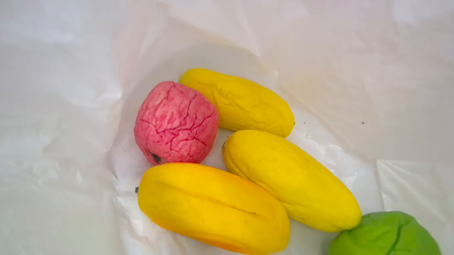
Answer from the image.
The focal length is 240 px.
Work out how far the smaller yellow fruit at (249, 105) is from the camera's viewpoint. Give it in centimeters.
From the viewpoint of this photo, the smaller yellow fruit at (249, 105) is 22.6 centimeters away.
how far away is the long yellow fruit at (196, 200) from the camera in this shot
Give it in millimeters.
The camera is separated from the long yellow fruit at (196, 200) by 167 millimeters.
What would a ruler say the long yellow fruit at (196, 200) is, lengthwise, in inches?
From one end to the other, the long yellow fruit at (196, 200) is roughly 4.6 inches.
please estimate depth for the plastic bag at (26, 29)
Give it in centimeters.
Measured from the camera, the plastic bag at (26, 29) is 25.1 centimeters away.
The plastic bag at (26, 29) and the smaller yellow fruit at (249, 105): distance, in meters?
The plastic bag at (26, 29) and the smaller yellow fruit at (249, 105) are 0.241 meters apart.
